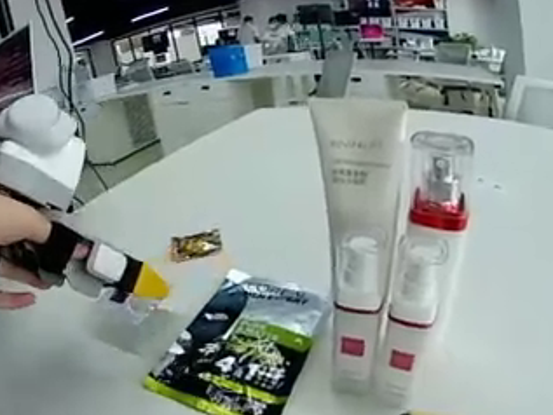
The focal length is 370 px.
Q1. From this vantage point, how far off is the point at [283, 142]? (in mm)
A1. 823 mm

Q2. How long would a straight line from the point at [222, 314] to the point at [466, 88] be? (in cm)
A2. 390.9 cm

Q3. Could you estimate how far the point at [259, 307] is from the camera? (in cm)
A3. 32.5 cm

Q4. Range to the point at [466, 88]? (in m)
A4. 3.333 m

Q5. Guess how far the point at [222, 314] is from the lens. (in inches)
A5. 12.6 in

